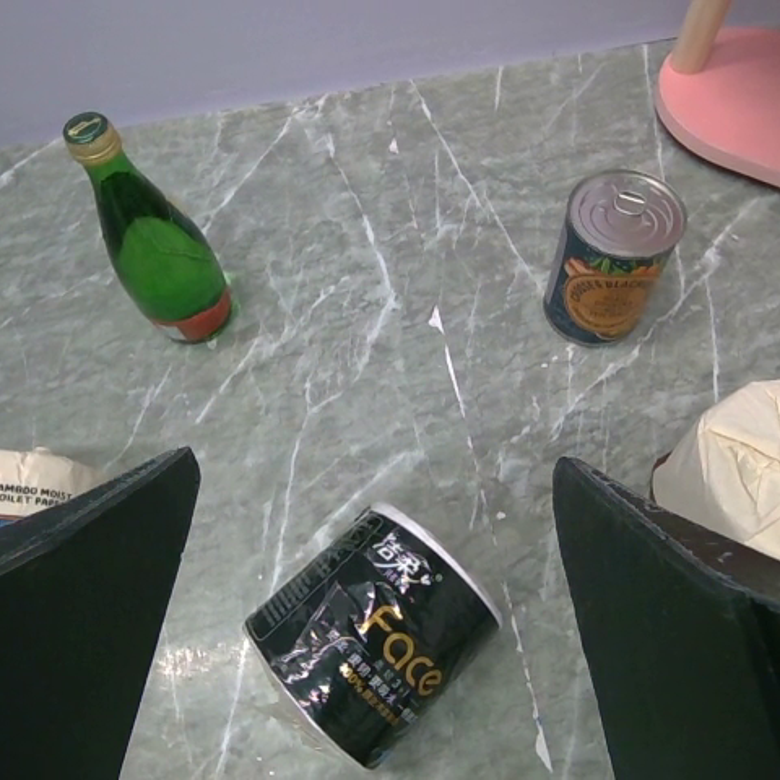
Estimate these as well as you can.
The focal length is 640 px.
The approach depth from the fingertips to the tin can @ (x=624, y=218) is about 263 millimeters.
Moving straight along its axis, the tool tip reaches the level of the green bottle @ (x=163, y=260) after 254 millimeters.
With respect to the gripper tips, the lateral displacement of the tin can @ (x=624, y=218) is 147 millimeters right.
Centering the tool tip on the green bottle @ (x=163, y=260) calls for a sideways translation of 154 millimeters left.
